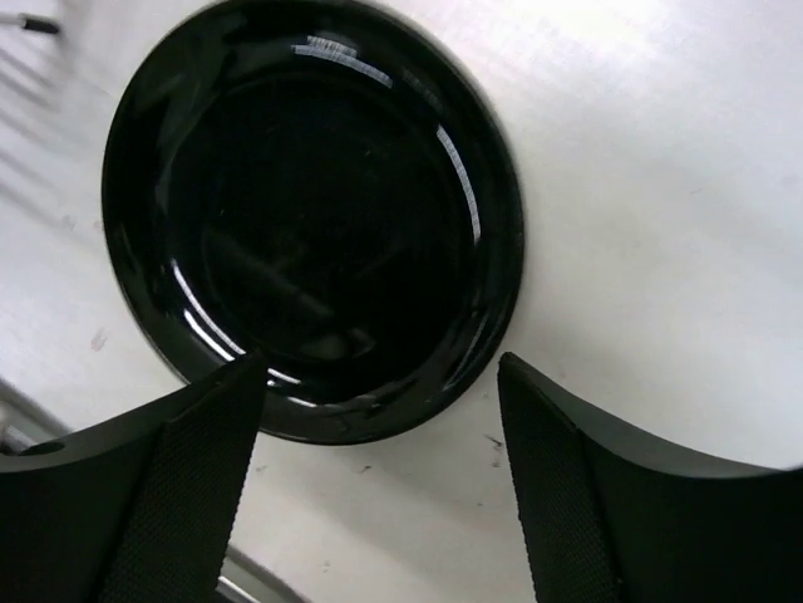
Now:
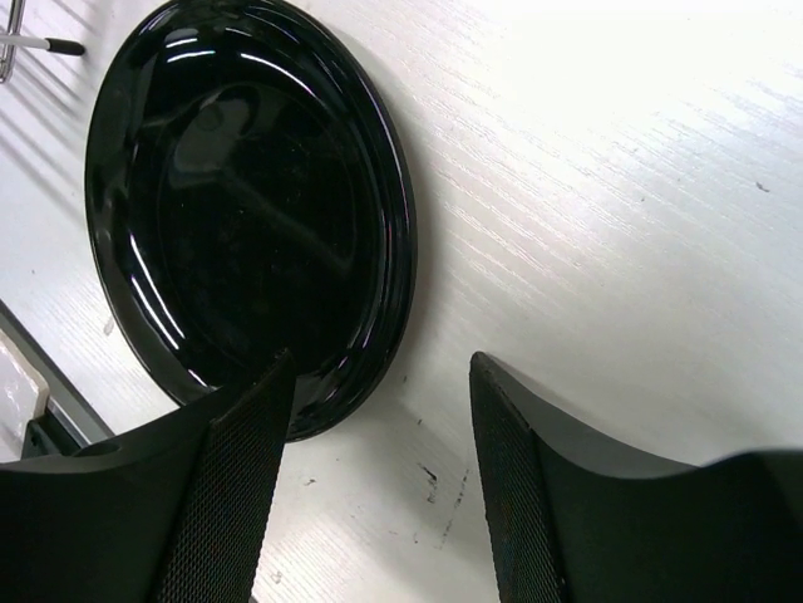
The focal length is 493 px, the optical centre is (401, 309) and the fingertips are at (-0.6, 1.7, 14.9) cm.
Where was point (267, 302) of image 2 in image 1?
[333, 308]
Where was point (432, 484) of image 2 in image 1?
[497, 450]
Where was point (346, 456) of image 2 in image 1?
[407, 439]
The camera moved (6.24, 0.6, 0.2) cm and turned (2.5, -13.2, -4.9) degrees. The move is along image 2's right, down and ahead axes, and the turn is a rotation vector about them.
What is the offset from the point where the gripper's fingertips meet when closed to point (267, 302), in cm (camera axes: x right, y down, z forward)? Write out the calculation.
Same point in image 1: (333, 308)
Lens distortion: small
Without the rotation = (333, 308) rotated by (-2.5, 13.2, 4.9) degrees = (446, 329)
Shift in x = 446 - 267 = 179 px
Pixels from centre = 446 - 401 = 45 px
Depth = (focal length · move right - pixels from centre · move ahead) / shift = (493 · 6.24 - 45 · 0.2) / 179 = (3076.32 - 9) / 179 = 3067.32 / 179 = 17.1 cm
Right of the camera = (x - centre x) · depth / focal length = (267 - 401) · 17.1 / 493 = -4.6 cm
Down from the camera = (y - centre y) · depth / focal length = (302 - 309) · 17.1 / 493 = -0.2 cm
Offset = (right, down, depth) - fingertips = (-4.6, -0.2, 17.1) - (-0.6, 1.7, 14.9) = (-4.0, -1.9, 2.2) cm
If I closed now, would that point be between the fingertips? no
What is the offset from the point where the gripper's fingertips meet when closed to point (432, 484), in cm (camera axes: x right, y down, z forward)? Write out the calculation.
Same point in image 1: (497, 450)
Lens distortion: small
Without the rotation = (497, 450) rotated by (-2.5, 13.2, 4.9) degrees = (610, 499)
Shift in x = 610 - 432 = 178 px
Pixels from centre = 610 - 401 = 209 px
Depth = (focal length · move right - pixels from centre · move ahead) / shift = (493 · 6.24 - 209 · 0.2) / 178 = (3076.32 - 41.8) / 178 = 3034.52 / 178 = 17.0 cm
Right of the camera = (x - centre x) · depth / focal length = (432 - 401) · 17.0 / 493 = 1.1 cm
Down from the camera = (y - centre y) · depth / focal length = (484 - 309) · 17.0 / 493 = 6.0 cm
Offset = (right, down, depth) - fingertips = (1.1, 6.0, 17.0) - (-0.6, 1.7, 14.9) = (1.7, 4.3, 2.1) cm
If I closed now, would that point be between the fingertips? no
